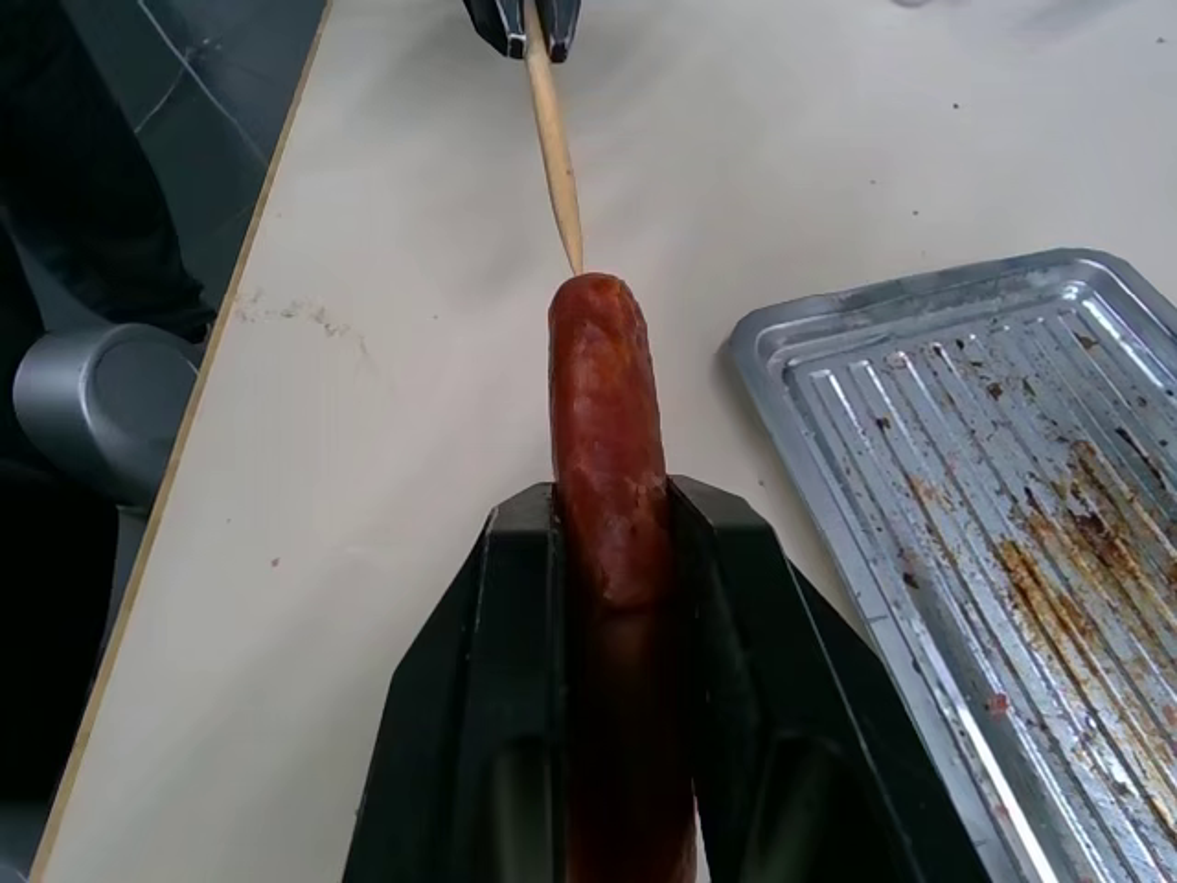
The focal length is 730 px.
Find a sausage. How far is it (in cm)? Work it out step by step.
Location: (607, 433)
Edge pixels: (553, 449), (659, 435)
Size in the image = sqrt((659 - 553)**2 + (449 - 435)**2) = 107 px
Physical size ~ 1.4 cm
Depth = focal length * physical size / size in the image = 730 * 1.4 / 107 = 9.6 cm
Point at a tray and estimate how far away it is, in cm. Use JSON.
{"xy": [970, 422], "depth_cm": 21.5}
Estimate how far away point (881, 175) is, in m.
0.28
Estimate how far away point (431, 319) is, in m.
0.24
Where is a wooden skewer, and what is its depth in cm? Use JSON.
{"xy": [554, 142], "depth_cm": 15.3}
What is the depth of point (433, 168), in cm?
27.7
